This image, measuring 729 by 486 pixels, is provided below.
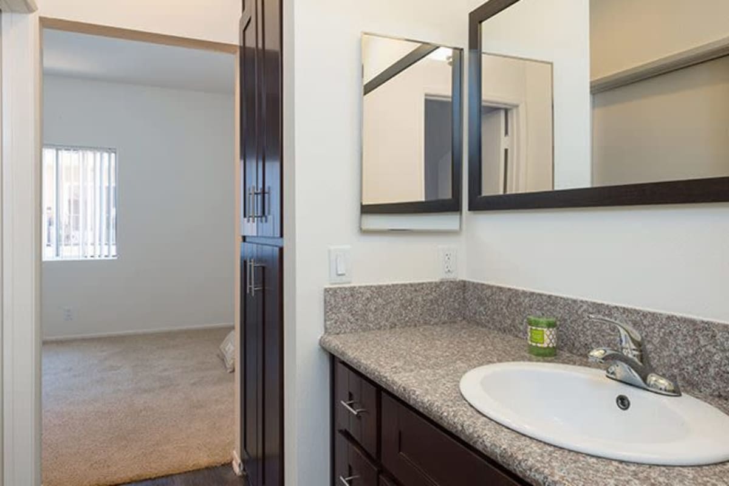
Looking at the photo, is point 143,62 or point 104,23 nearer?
point 104,23

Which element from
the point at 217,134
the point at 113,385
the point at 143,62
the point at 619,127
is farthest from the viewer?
the point at 217,134

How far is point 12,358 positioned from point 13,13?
4.33 feet

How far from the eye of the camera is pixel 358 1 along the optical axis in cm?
149

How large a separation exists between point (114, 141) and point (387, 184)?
4.50 m

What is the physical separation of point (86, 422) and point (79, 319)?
7.99 feet

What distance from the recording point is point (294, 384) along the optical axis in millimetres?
1451

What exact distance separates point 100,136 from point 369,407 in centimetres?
492

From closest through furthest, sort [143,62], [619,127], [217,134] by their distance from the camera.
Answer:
[619,127] < [143,62] < [217,134]

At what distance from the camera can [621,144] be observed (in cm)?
115

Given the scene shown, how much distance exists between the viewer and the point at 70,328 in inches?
193

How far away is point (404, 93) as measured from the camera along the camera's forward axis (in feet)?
5.24

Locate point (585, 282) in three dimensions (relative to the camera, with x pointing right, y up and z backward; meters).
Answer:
(0.57, -0.10, -1.23)

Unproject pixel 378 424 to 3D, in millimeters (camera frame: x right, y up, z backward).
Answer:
(33, -439, -1155)

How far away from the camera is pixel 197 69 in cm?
456

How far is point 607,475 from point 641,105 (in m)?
0.84

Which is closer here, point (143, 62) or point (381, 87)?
point (381, 87)

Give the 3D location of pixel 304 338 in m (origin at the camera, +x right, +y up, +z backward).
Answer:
(-0.18, -0.28, -1.43)

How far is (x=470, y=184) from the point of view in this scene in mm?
1630

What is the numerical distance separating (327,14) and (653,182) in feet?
3.32

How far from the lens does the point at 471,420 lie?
0.83 m

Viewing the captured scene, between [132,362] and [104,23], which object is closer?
[104,23]

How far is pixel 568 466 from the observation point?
667mm
